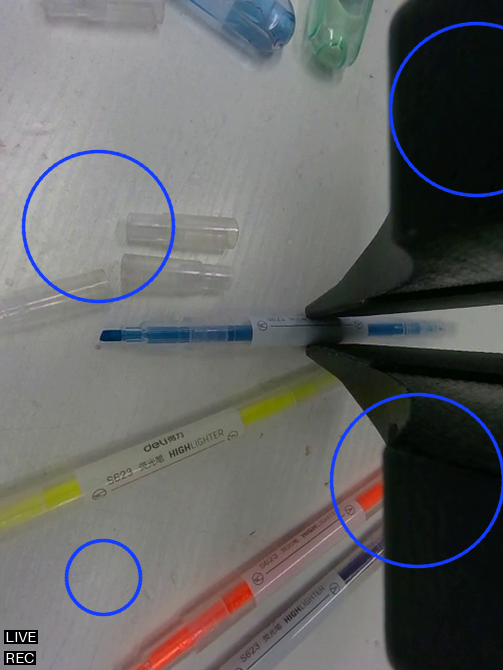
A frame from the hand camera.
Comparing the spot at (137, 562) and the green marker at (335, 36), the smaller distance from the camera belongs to the spot at (137, 562).
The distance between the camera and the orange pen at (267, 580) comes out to 0.131 meters.
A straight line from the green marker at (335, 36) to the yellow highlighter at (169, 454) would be 0.158 meters long.
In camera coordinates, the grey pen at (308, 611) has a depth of 0.137 meters.
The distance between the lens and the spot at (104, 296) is 0.117 meters.
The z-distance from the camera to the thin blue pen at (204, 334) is 0.127 meters.
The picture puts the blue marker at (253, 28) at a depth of 0.138 meters.
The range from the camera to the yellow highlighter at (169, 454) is 0.120 meters.
